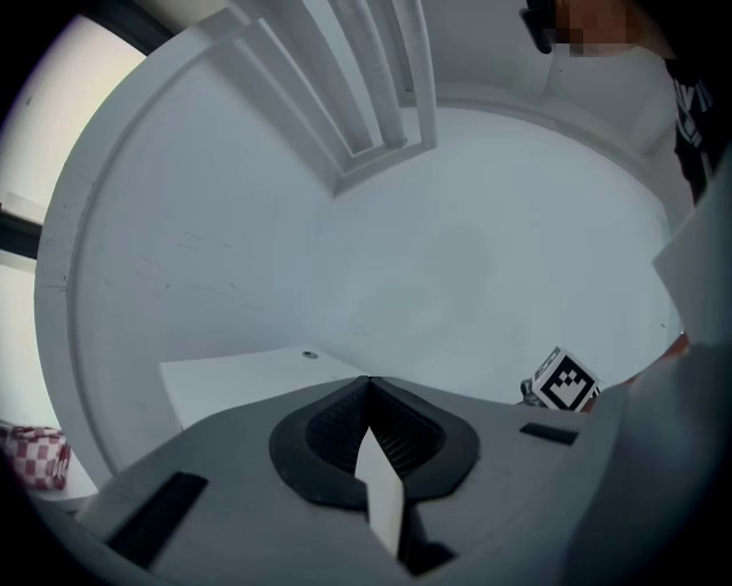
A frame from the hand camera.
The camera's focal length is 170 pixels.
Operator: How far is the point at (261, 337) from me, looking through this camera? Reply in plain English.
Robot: It's about 73.6 centimetres away.
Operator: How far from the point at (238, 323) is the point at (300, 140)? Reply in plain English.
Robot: Around 87.3 centimetres.
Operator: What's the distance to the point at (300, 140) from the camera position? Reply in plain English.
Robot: Somewhere near 62.2 centimetres.
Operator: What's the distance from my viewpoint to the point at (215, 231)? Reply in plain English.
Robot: About 45.6 centimetres.
